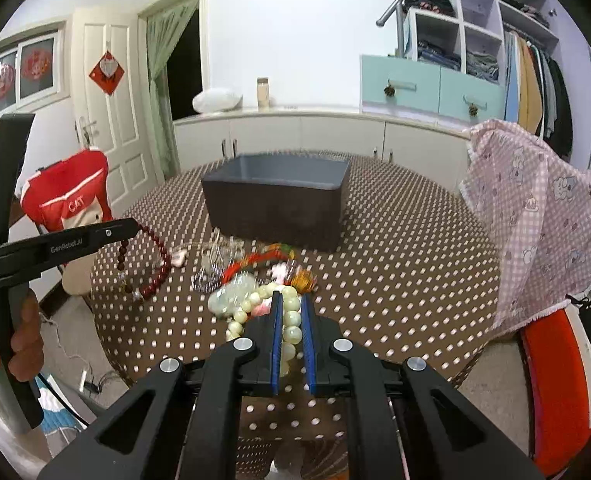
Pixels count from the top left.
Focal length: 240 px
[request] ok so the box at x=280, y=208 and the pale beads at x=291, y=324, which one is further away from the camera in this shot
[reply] box
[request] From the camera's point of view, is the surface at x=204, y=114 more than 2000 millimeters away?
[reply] No
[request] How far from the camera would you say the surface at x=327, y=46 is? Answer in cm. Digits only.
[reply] 106
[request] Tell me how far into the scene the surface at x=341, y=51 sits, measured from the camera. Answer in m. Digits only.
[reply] 1.06
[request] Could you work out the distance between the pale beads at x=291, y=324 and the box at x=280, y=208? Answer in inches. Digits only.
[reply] 5
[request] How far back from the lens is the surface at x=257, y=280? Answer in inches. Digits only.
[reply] 8
